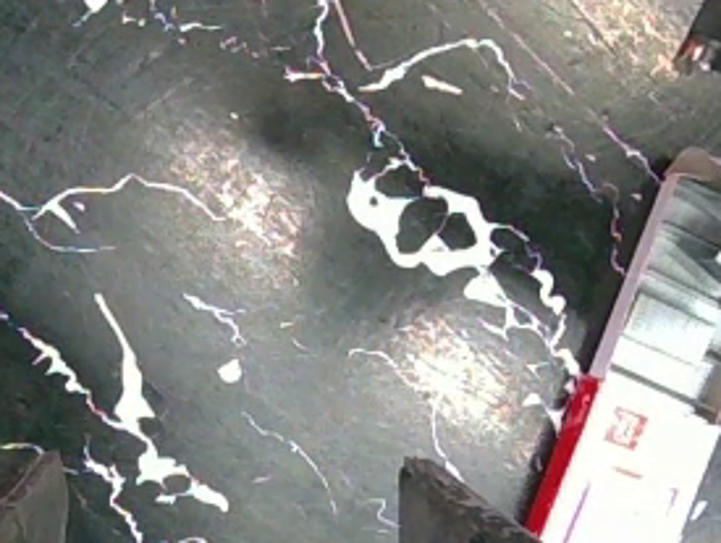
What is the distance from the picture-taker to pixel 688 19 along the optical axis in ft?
0.953

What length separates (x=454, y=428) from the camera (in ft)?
0.909

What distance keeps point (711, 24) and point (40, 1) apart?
16.4 cm

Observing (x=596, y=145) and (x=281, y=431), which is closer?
(x=281, y=431)

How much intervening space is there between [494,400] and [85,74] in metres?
0.136

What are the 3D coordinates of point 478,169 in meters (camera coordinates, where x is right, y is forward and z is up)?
(0.030, 0.276, 0.026)

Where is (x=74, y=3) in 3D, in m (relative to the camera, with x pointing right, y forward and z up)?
(-0.069, 0.244, 0.064)

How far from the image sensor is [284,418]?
0.263 m

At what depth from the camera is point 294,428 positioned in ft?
0.867

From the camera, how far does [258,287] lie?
0.260m

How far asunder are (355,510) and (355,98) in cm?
10.7

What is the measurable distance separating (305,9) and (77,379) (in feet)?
0.355

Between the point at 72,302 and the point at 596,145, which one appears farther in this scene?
the point at 596,145

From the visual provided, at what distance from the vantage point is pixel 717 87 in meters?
0.294

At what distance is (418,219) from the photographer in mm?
271

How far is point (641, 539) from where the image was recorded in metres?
0.282

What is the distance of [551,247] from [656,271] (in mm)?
28

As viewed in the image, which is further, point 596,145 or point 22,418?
point 596,145

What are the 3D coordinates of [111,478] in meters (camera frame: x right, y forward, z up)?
(-0.063, 0.251, -0.052)

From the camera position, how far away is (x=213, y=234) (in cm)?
25.6

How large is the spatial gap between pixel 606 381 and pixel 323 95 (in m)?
0.105
